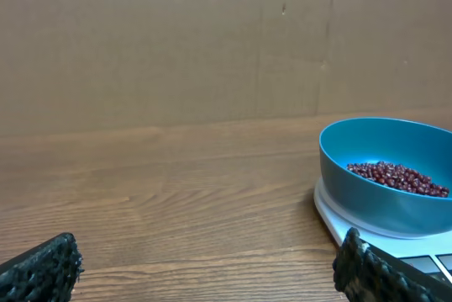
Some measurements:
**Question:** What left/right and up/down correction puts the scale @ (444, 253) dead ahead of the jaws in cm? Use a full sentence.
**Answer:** To aim the arm at the scale @ (444, 253), jog it 23.2 centimetres right and 13.7 centimetres down.

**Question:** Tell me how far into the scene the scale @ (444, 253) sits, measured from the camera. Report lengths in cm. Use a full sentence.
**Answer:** Relative to the camera, the scale @ (444, 253) sits at a depth of 27.0 centimetres.

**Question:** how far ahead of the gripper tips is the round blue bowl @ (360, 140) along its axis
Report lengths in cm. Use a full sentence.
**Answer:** The approach-axis offset between the TCP and the round blue bowl @ (360, 140) is 26.9 centimetres.

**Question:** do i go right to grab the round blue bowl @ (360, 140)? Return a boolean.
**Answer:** True

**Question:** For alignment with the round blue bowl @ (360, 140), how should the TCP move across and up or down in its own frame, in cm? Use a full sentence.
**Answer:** Aligning the claw with the round blue bowl @ (360, 140) in the tool frame takes 20.1 centimetres right and 7.5 centimetres down.

